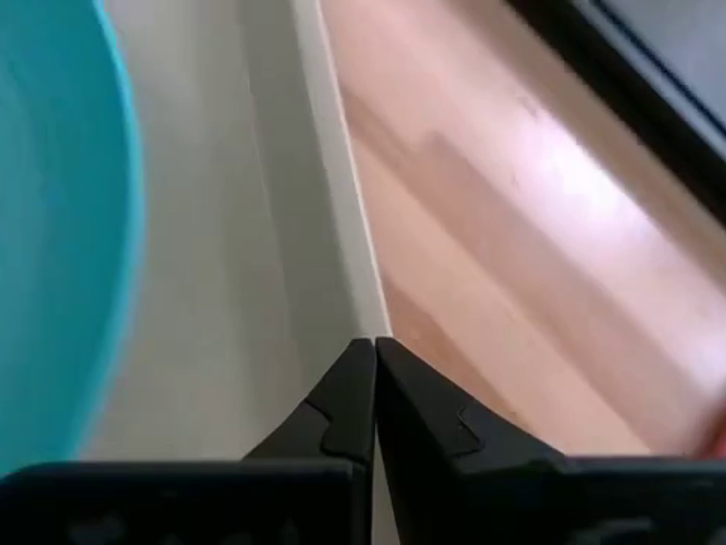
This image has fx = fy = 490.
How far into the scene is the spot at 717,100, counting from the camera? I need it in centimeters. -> Estimated at 22.0 cm.
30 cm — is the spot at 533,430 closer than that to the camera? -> Yes
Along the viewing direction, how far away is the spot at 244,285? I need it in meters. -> Roughly 0.142 m from the viewpoint.
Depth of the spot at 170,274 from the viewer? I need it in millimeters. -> Depth: 137 mm.
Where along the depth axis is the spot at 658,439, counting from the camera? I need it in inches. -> It's about 6.9 in away.
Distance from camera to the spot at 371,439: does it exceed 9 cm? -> No
